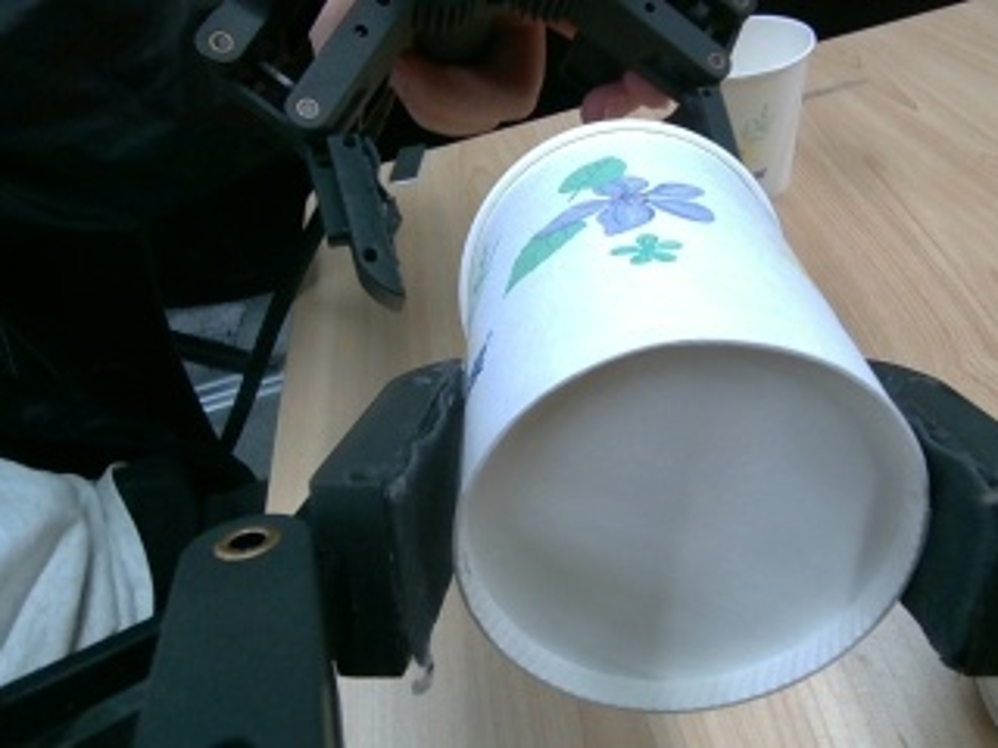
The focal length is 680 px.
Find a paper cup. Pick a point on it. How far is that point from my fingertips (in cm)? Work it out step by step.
Where the fingertips would meet: pixel (657, 413), depth ≈ 11.2 cm
Paper cup: pixel (690, 522), depth ≈ 7.7 cm
Ahead = object depth - fingertip depth = 7.7 - 11.2 = -3.5 cm
Right of the fingertips ≈ 0.1 cm
Down from the fingertips ≈ 1.0 cm
Straight-line distance = √(ahead² + right² + down²) = √((-3.5)² + 0.1² + 1.0²) = 3.6 cm
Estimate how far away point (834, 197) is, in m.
0.378
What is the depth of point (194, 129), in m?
0.299
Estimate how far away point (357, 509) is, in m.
0.068
